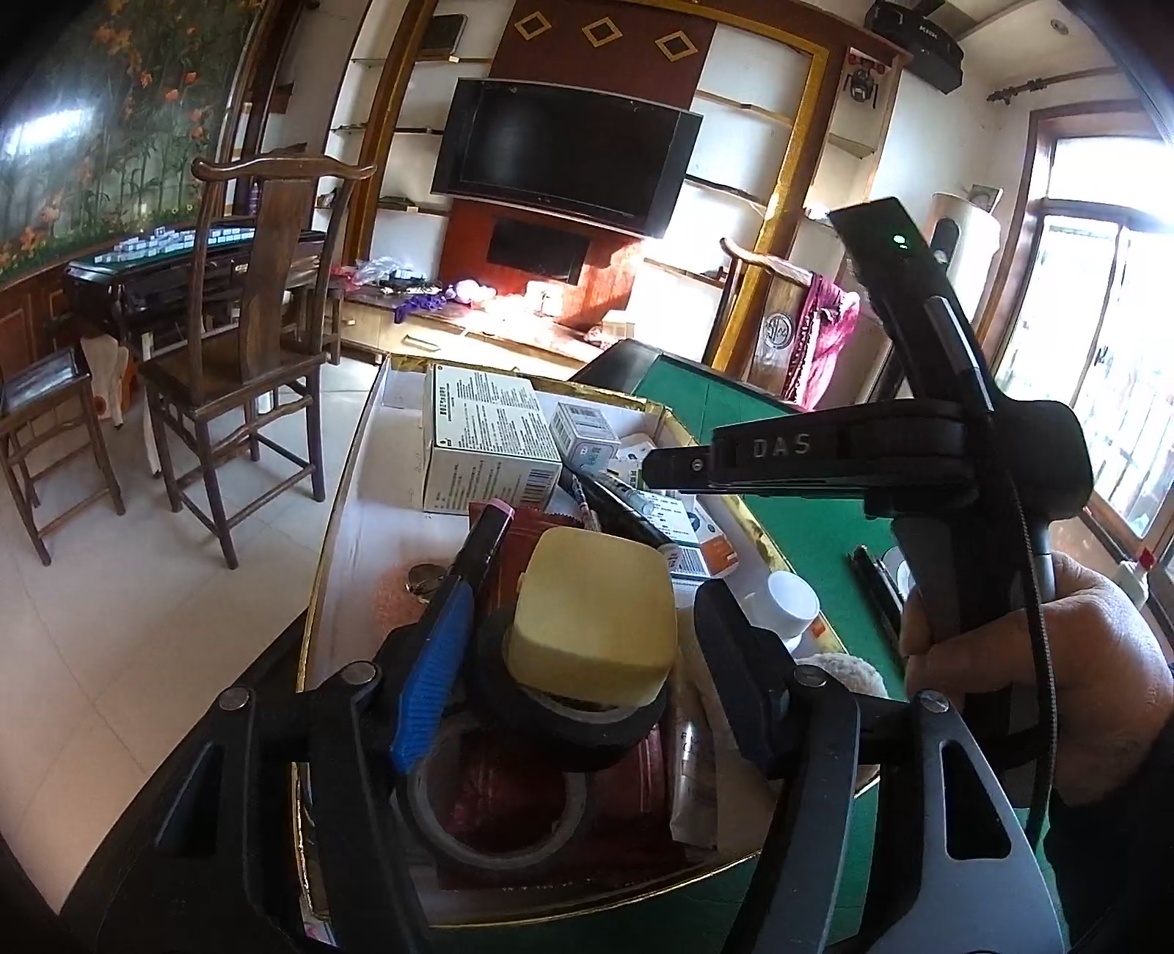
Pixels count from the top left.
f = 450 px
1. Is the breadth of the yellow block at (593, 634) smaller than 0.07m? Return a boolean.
true
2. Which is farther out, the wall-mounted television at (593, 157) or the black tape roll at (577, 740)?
wall-mounted television
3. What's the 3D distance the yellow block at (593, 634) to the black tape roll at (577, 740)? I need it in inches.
1.2
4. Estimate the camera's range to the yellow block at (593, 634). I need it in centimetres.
10.6
